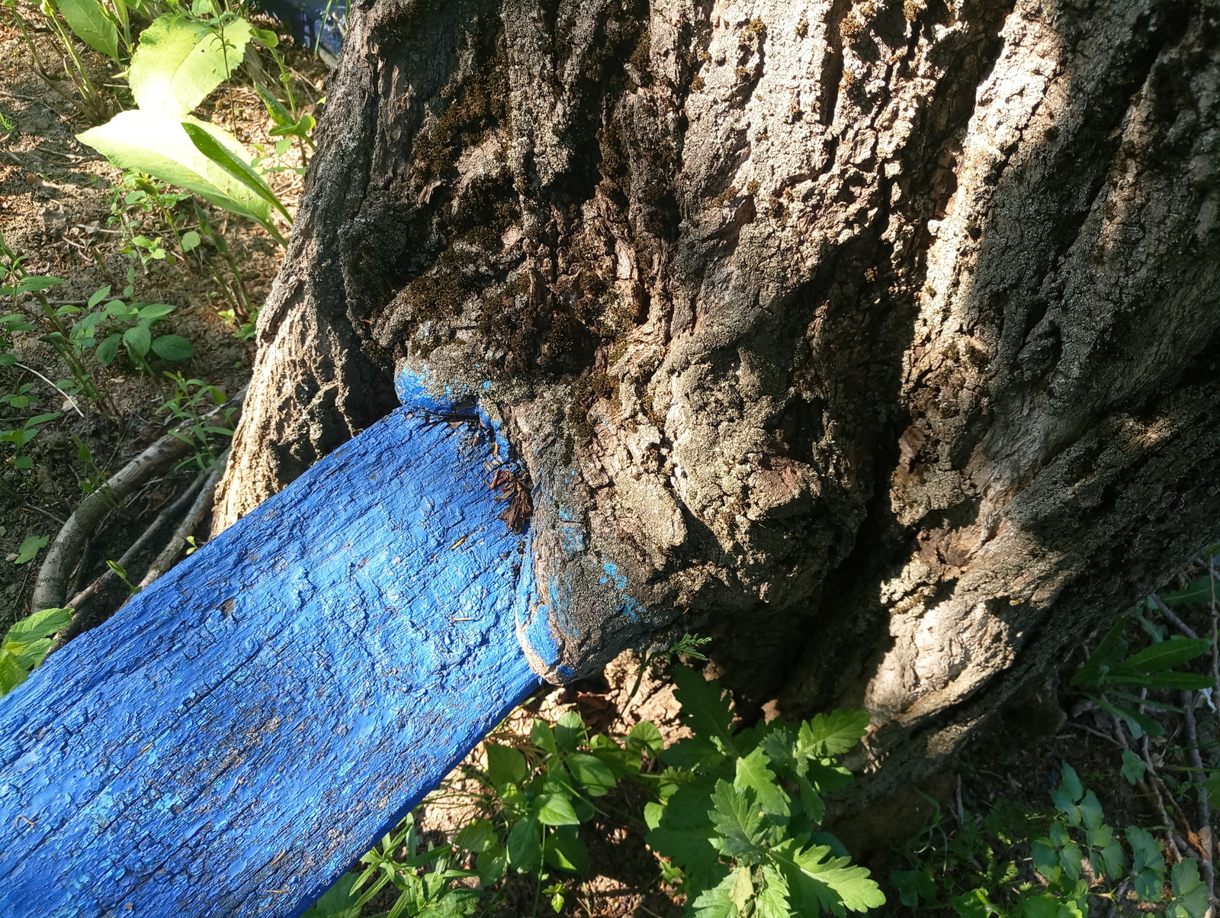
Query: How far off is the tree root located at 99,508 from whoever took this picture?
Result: ~0.678 meters
